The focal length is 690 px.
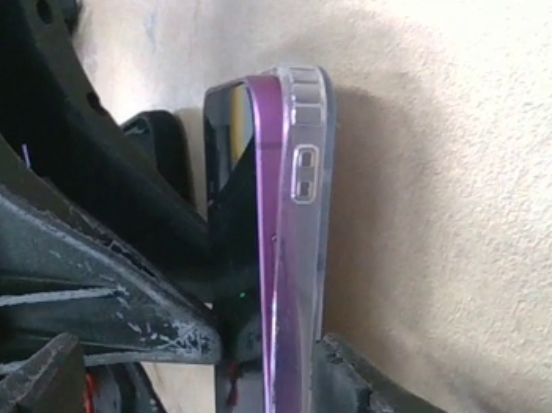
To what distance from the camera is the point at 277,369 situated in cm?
15.2

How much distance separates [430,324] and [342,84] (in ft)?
0.204

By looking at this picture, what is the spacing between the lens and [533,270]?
0.125 meters

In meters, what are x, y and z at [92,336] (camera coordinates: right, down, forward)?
(-0.054, 0.038, 0.192)

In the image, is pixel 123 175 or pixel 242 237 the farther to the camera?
pixel 123 175

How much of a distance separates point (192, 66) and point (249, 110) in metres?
0.108

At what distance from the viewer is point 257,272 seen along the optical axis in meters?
0.160

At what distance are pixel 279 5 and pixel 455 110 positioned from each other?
0.252 ft

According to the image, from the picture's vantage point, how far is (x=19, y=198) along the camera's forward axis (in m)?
0.170

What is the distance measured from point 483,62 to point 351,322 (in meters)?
0.075

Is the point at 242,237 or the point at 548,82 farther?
the point at 242,237

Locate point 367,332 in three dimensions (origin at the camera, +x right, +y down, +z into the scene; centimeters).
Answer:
(2.2, 3.2, 17.2)

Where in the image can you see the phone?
(264, 204)

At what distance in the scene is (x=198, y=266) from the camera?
0.211 meters

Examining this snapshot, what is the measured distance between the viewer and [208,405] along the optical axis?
279 mm

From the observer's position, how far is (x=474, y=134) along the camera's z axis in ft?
0.446

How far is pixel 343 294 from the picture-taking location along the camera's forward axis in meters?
0.180
